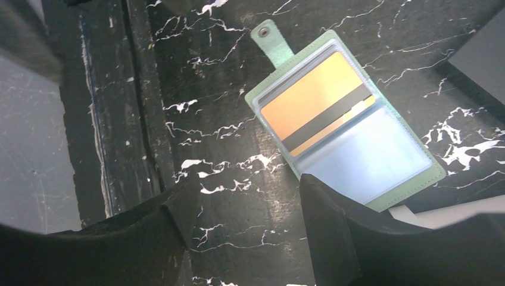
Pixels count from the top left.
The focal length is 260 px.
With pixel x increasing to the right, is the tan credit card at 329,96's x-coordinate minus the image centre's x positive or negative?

positive

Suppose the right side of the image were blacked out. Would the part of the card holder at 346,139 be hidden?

yes

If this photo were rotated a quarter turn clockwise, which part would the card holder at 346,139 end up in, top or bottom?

bottom

